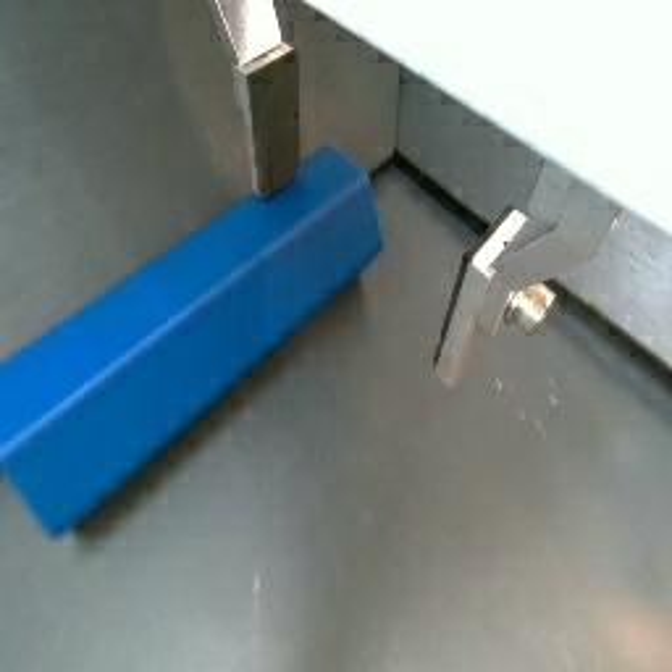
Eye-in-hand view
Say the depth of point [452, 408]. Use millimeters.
About 179 millimeters.

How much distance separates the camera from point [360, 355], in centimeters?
About 18.9 centimeters.

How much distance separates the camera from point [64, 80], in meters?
About 0.156 meters.

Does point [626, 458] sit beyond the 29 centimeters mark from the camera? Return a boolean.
False

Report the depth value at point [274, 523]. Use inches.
About 6.0 inches.

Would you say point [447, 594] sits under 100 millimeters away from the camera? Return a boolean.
False

